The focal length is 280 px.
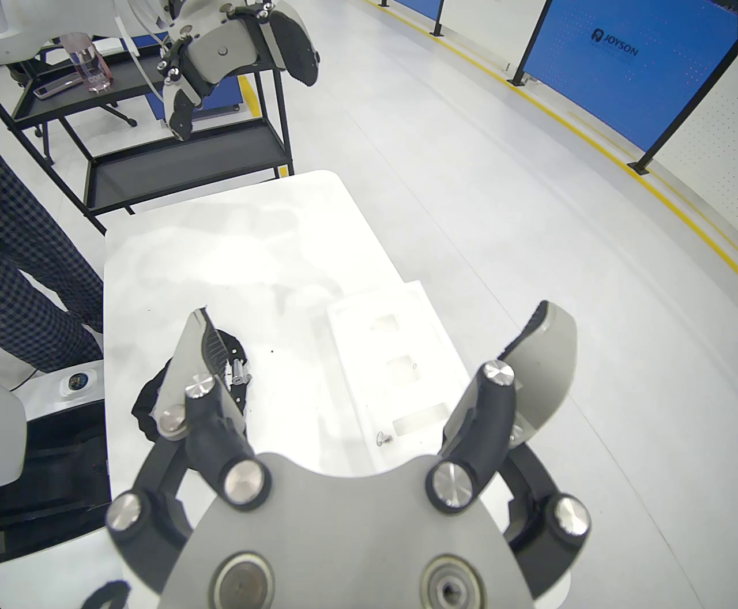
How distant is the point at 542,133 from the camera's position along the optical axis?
2.195 m

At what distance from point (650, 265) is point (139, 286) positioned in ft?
7.858

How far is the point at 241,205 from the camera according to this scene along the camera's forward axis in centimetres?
70.6

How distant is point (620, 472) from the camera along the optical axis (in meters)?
0.931

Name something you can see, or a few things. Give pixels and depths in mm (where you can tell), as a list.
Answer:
- tray (357, 346): 535 mm
- ring (381, 439)

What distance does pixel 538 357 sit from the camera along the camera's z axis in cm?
8.3

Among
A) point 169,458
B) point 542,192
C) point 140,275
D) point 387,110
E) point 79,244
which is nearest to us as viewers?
point 169,458

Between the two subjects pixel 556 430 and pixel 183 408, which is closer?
pixel 183 408

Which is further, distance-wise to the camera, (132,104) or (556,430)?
(132,104)

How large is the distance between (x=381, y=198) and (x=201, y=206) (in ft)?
3.731

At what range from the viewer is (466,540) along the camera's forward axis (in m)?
0.052

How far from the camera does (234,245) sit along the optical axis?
639 mm

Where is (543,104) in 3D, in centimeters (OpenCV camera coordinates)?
(178.0, -180.1, 244.1)

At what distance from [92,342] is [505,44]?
13.288ft

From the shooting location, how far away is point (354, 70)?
2521 mm

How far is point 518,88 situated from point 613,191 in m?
1.536

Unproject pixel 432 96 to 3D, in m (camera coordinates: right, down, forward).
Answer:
(0.668, -1.749, 2.352)

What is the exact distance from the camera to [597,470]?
0.936 meters
